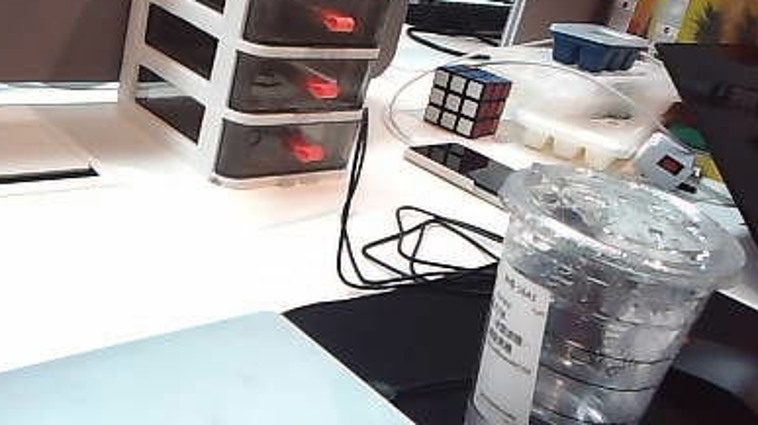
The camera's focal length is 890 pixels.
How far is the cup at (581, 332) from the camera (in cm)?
34.4
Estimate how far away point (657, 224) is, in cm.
35.7
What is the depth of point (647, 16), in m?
1.050
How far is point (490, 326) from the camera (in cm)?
37.9
